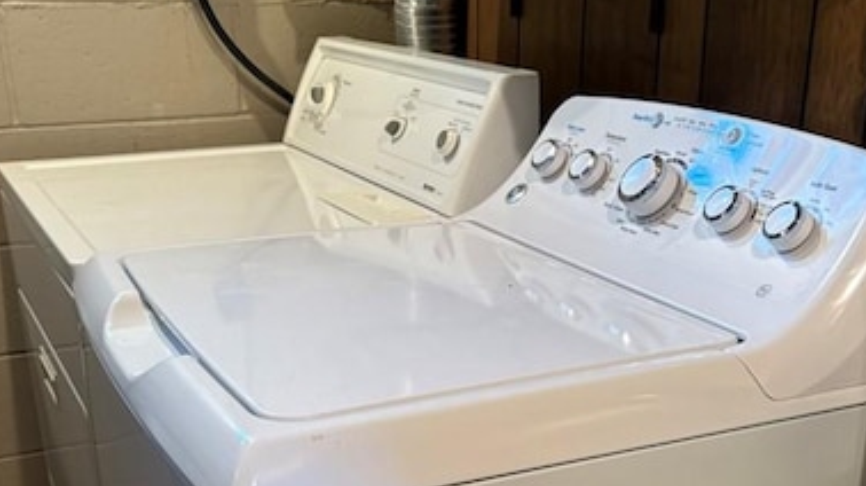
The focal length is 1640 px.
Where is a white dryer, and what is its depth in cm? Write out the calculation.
Position in the image: (211, 196)
Opposite edges: (40, 416), (452, 58)
Size in pixels = sqrt((452 - 40)^2 + (416 - 58)^2) = 546 px
True size ≈ 65.5 cm
Depth = focal length * true size / size in pixels = 1640 * 65.5 / 546 = 196.7 cm
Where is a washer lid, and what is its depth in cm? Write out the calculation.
Position in the image: (395, 317)
Opposite edges: (143, 299), (734, 335)
Size in pixels = sqrt((734 - 143)^2 + (335 - 299)^2) = 592 px
True size ≈ 52.7 cm
Depth = focal length * true size / size in pixels = 1640 * 52.7 / 592 = 146.0 cm
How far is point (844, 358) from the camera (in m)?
1.431
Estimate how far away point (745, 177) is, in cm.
151.8
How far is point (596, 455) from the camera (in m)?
1.338
